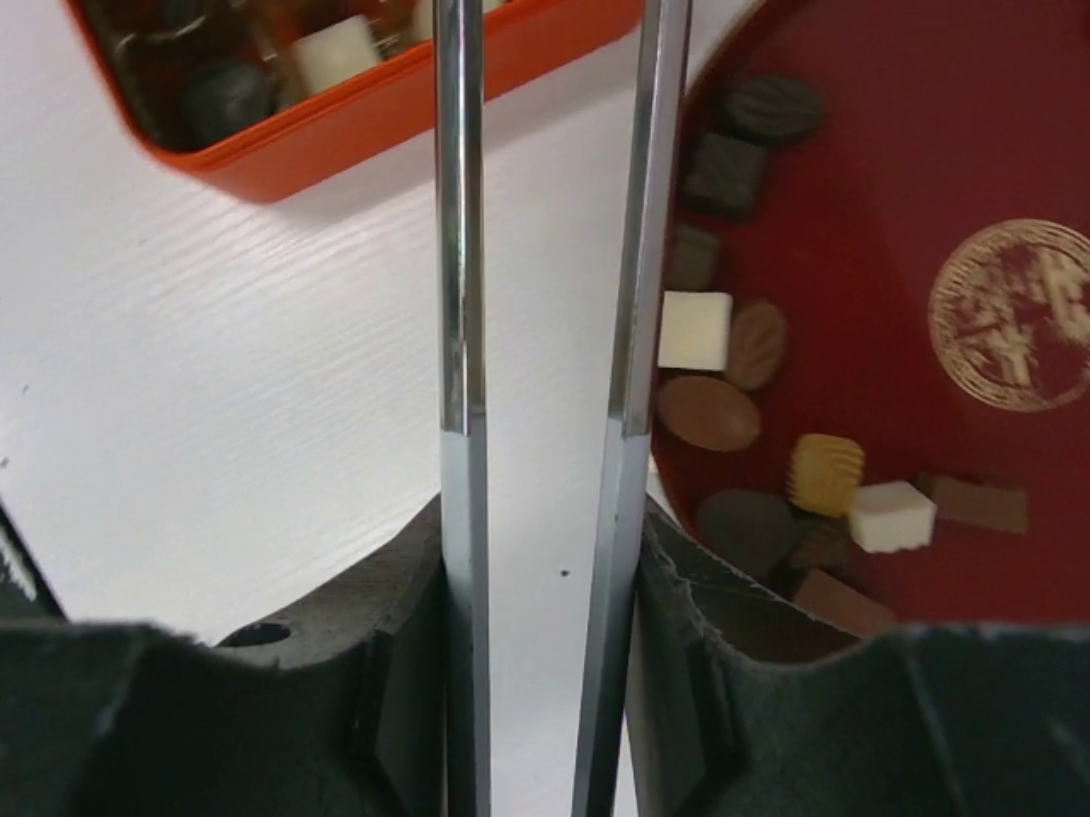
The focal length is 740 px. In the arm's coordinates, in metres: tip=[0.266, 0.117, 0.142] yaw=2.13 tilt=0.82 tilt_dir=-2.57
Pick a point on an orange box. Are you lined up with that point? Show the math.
Orange box: at (365, 114)
Spot straight below the gripper: (551, 430)
Error right in the picture ≈ -0.059 m
Error up in the picture ≈ 0.107 m
Picture right, in the arm's axes = (cos(yaw), sin(yaw)) = (cos(2.13), sin(2.13)) = (-0.531, 0.848)
Picture up, in the arm's axes = (-sin(yaw), cos(yaw)) = (-0.848, -0.531)
Move = error right · picture right + error up · picture up = -0.059 · (-0.531, 0.848) + 0.107 · (-0.848, -0.531) = (-0.059, -0.107) m
Goal = tip + move = (0.266, 0.117) + (-0.059, -0.107) = (0.207, 0.010) m
Length of the move = √((-0.059)² + (-0.107)²) = 0.122 m
Lined up (within 0.02 m)? 0.122 ≥ 0.02, so no
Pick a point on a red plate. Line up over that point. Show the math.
Red plate: at (1043, 111)
Spot straight below the gripper: (551, 430)
Error right in the picture ≈ 0.178 m
Error up in the picture ≈ 0.117 m
Picture right, in the arm's axes = (cos(yaw), sin(yaw)) = (cos(2.13), sin(2.13)) = (-0.531, 0.848)
Picture up, in the arm's axes = (-sin(yaw), cos(yaw)) = (-0.848, -0.531)
Move = error right · picture right + error up · picture up = 0.178 · (-0.531, 0.848) + 0.117 · (-0.848, -0.531) = (-0.194, 0.089) m
Goal = tip + move = (0.266, 0.117) + (-0.194, 0.089) = (0.072, 0.206) m
Length of the move = √((-0.194)² + 0.089²) = 0.213 m
Lined up before the move (within 0.02 m)? 0.213 ≥ 0.02, so no
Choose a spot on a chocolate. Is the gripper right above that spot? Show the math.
Chocolate: at (705, 409)
Spot straight below the gripper: (551, 430)
Error right in the picture ≈ 0.056 m
Error up in the picture ≈ 0.010 m
Picture right, in the arm's axes = (cos(yaw), sin(yaw)) = (cos(2.13), sin(2.13)) = (-0.531, 0.848)
Picture up, in the arm's axes = (-sin(yaw), cos(yaw)) = (-0.848, -0.531)
Move = error right · picture right + error up · picture up = 0.056 · (-0.531, 0.848) + 0.010 · (-0.848, -0.531) = (-0.038, 0.042) m
Goal = tip + move = (0.266, 0.117) + (-0.038, 0.042) = (0.228, 0.159) m
Length of the move = √((-0.038)² + 0.042²) = 0.057 m
Lined up (within 0.02 m)? 0.057 ≥ 0.02, so no
